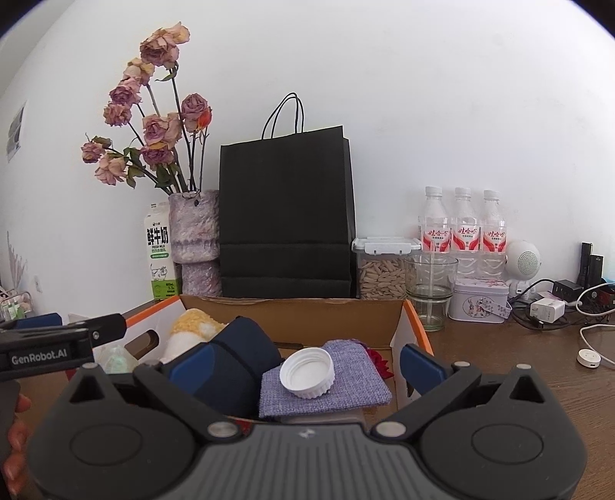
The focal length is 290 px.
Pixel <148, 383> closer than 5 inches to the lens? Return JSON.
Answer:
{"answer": true}
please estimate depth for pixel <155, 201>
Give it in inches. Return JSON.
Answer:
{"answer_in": 27.1}
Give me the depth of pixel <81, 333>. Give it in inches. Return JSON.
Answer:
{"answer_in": 5.0}
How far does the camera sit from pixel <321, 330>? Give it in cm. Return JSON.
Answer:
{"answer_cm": 37.2}
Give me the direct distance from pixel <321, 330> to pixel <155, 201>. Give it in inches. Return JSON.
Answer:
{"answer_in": 23.9}
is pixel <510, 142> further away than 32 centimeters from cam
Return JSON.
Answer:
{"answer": true}
